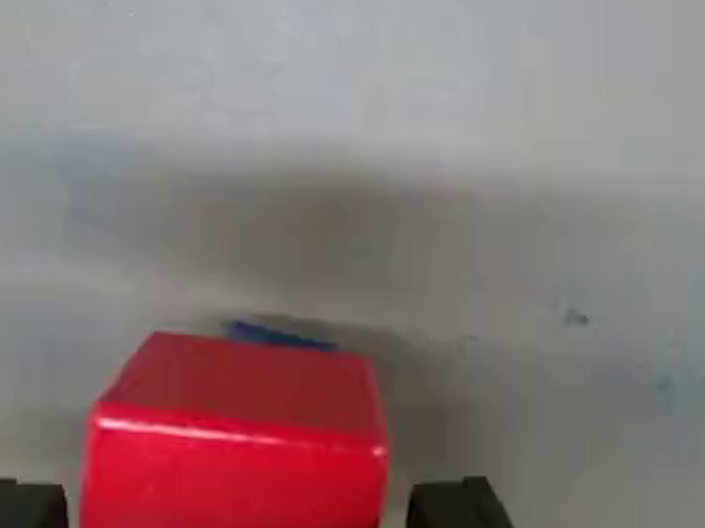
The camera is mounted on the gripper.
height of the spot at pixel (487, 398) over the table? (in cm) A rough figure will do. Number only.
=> 0
